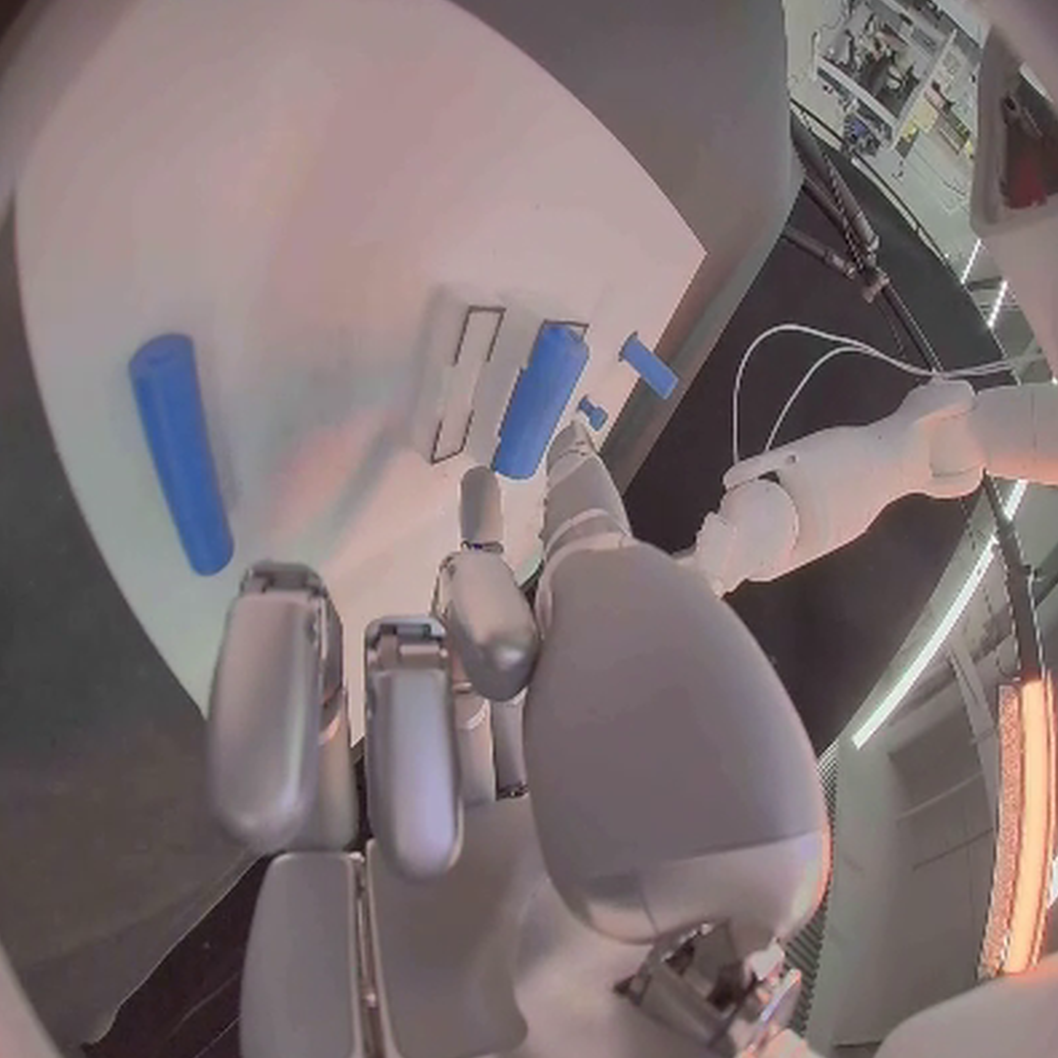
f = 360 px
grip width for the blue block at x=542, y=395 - 2.3 cm
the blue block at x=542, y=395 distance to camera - 14.7 cm
